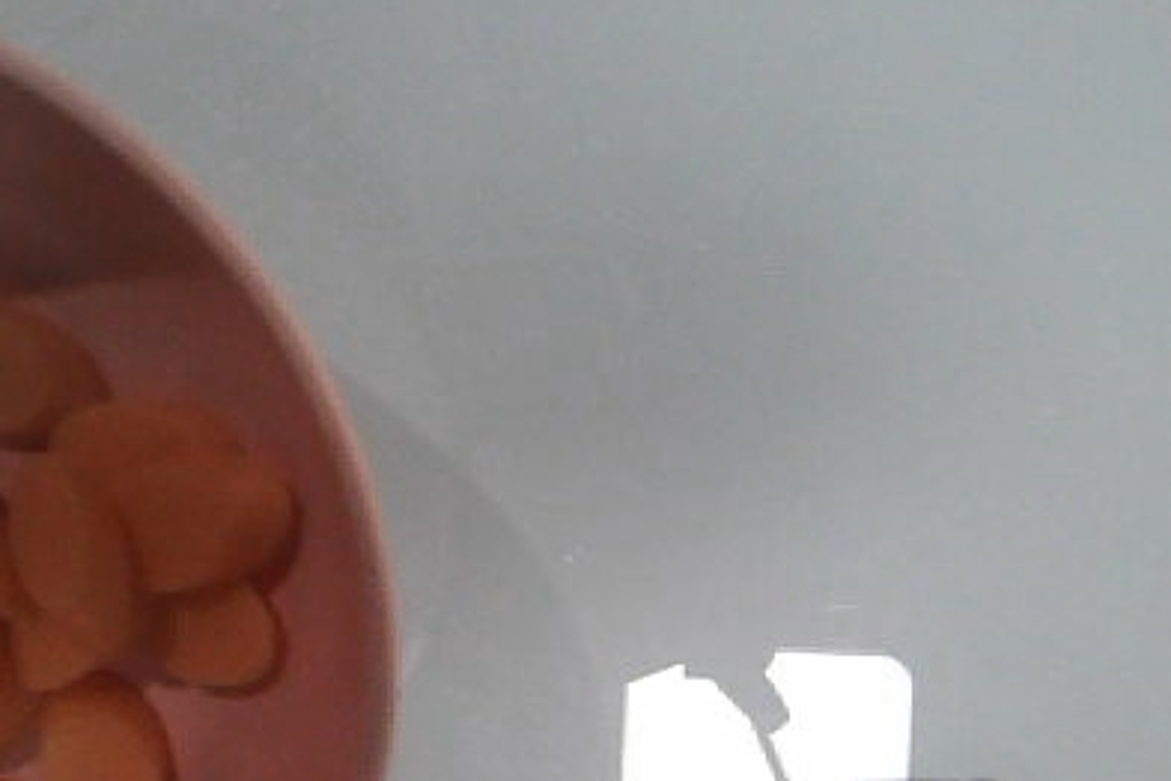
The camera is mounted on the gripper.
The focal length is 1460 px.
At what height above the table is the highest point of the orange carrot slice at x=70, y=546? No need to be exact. 1 inch.
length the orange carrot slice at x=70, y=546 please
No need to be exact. 1 inch.
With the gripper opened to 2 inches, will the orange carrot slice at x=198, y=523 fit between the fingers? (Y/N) Y.
